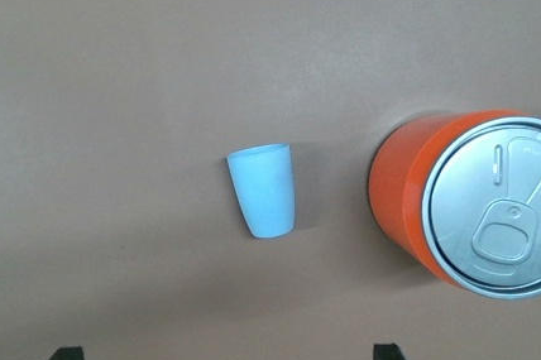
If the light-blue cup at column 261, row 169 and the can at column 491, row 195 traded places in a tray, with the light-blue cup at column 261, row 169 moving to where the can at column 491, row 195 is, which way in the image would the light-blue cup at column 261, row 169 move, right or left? Right.
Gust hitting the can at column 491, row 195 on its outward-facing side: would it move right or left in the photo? Left.
